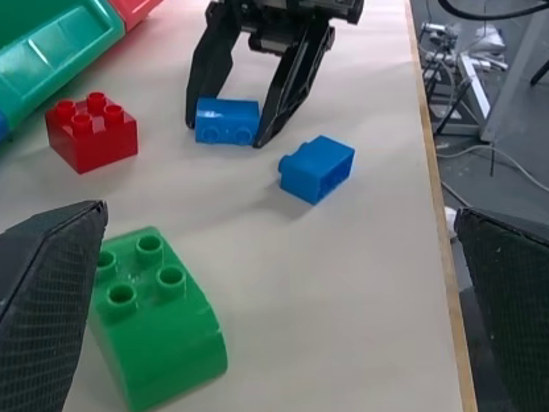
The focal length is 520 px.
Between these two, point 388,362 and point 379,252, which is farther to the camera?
point 379,252

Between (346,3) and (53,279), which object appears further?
(346,3)

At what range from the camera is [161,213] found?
0.21m

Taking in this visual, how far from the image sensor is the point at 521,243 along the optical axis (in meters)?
0.08

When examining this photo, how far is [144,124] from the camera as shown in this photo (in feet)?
0.86

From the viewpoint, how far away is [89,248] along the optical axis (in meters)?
0.09

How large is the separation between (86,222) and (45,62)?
17.5cm

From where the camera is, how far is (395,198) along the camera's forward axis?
0.23m

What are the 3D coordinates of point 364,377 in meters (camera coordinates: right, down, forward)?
(0.027, 0.051, 0.158)

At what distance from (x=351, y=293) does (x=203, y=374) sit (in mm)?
61

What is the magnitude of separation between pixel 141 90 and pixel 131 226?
4.59 inches

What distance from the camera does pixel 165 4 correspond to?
1.364ft

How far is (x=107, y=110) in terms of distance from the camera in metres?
0.23

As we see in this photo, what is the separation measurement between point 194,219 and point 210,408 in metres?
0.08

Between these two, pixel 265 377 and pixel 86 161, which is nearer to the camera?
pixel 265 377

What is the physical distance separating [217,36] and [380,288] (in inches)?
6.33

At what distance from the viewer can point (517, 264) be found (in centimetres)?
8.4

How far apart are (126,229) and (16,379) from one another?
143 millimetres

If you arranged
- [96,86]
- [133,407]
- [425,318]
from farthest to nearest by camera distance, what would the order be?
[96,86] → [425,318] → [133,407]

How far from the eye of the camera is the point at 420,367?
16.3cm

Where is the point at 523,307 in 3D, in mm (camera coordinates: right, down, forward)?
(38, 15, 81)

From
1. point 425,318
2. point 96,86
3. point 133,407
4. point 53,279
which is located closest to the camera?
point 53,279

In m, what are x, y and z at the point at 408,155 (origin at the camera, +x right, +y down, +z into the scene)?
(0.066, -0.025, 0.261)
